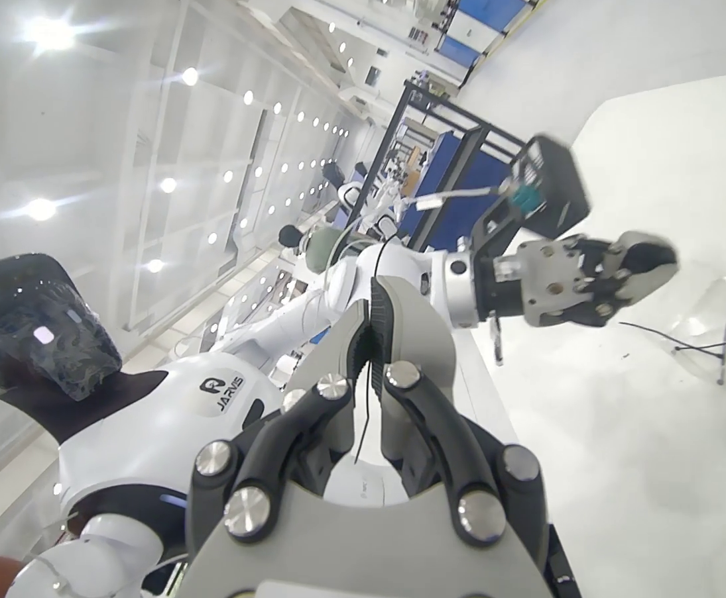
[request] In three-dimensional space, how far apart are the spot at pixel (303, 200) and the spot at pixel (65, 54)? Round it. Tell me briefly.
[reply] About 434cm apart.
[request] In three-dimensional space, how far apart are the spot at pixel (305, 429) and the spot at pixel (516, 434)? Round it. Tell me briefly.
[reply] About 55cm apart.
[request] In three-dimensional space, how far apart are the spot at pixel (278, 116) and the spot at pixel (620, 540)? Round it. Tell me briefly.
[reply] About 700cm apart.
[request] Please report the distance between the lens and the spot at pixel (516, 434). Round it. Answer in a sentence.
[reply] It's 52cm away.
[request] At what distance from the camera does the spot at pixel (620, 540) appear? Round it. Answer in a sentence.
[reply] It's about 31cm away.
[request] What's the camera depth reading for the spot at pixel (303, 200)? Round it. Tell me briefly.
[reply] Around 659cm.
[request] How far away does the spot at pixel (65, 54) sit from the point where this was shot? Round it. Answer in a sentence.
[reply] The spot at pixel (65, 54) sits about 251cm away.
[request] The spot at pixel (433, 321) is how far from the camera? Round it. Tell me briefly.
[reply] 11cm or so.
